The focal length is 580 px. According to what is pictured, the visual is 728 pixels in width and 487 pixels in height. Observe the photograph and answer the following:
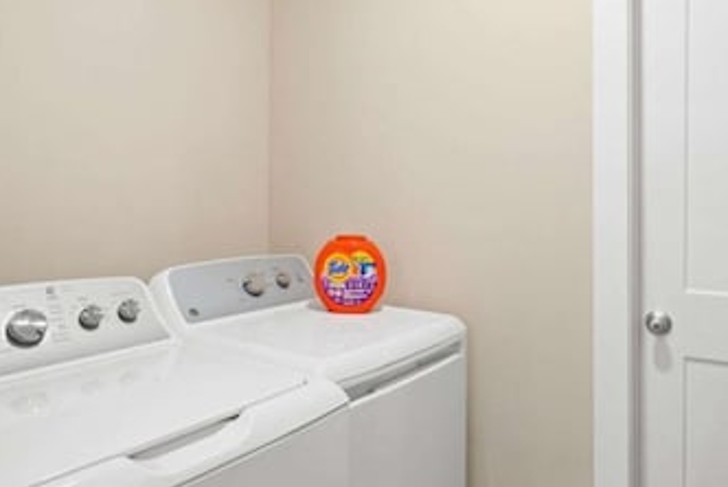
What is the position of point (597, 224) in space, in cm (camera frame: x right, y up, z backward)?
(62, 6, -153)

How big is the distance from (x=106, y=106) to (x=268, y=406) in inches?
41.4

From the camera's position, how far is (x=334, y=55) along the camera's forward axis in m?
1.98

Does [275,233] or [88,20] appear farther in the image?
[275,233]

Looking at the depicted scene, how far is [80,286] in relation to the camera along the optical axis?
1.33 m

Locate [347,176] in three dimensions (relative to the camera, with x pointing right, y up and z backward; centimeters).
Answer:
(-5, 24, -198)

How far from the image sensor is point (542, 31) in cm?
158

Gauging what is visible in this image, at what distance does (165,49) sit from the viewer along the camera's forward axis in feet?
5.79

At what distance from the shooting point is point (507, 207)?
1682mm

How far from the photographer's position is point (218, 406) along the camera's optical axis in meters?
1.02

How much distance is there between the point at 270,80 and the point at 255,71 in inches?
3.1

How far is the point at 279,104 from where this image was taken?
2.14 m

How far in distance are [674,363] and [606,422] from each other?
25 centimetres

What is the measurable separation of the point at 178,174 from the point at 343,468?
1.09 metres

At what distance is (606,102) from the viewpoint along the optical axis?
1489 mm

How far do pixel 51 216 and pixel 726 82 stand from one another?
5.84ft

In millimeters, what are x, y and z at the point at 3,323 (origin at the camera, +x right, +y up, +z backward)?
(-704, -150, -1178)

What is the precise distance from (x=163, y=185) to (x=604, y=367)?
1.37m

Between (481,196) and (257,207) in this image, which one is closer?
(481,196)

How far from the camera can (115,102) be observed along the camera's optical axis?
165cm

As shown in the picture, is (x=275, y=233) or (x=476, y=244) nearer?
(x=476, y=244)
